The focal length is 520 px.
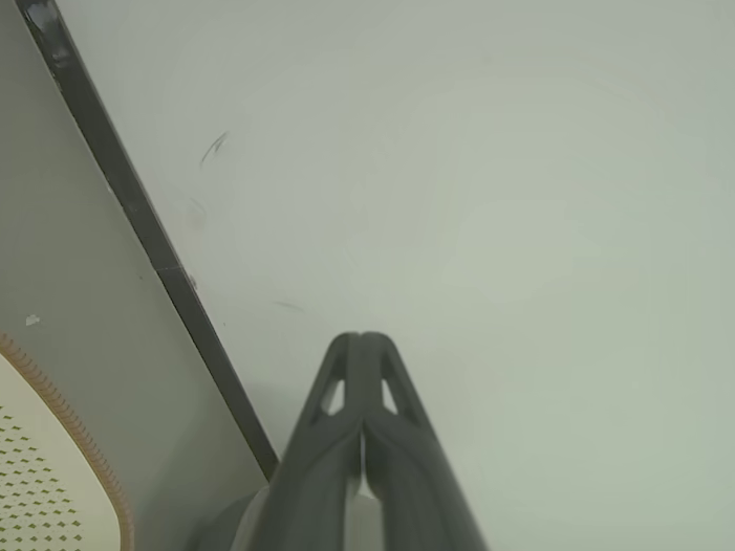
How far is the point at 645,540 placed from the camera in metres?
0.96

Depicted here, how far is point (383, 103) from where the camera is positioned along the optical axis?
60.3cm

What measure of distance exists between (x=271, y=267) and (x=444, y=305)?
25.6cm

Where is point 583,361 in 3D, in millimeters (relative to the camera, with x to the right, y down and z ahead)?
(320, 129, 758)

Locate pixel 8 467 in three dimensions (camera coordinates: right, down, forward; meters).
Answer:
(-0.305, 0.164, 0.431)

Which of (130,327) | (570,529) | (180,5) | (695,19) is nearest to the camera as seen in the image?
(695,19)

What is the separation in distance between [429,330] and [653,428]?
396mm

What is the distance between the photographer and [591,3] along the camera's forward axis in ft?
1.71

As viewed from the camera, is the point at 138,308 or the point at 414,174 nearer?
the point at 414,174

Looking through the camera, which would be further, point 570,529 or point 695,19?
point 570,529

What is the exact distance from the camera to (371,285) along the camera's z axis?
743 mm

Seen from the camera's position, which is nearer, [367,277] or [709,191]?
[709,191]

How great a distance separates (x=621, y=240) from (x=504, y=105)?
0.763 ft

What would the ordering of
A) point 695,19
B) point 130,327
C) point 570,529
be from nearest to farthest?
point 695,19
point 130,327
point 570,529

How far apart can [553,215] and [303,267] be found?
345 millimetres

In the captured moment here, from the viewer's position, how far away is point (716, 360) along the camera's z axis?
0.72 m

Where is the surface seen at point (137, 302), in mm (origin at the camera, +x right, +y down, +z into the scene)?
(-320, 38, 720)

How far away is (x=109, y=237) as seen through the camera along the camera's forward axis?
0.69 metres

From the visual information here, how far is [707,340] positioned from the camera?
70.7 centimetres

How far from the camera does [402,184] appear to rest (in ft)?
2.15

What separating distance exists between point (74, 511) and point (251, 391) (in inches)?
17.78

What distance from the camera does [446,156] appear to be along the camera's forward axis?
627mm

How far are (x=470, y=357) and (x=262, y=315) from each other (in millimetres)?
326
